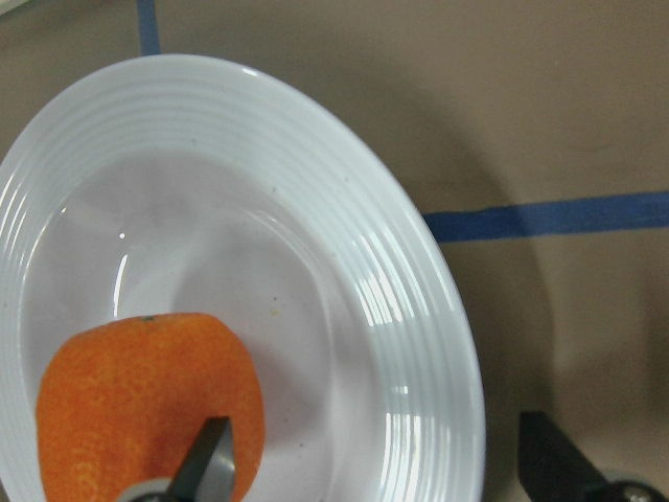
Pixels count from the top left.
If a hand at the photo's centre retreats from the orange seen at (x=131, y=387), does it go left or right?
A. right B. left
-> A
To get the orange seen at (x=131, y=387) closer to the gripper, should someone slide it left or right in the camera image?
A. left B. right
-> B
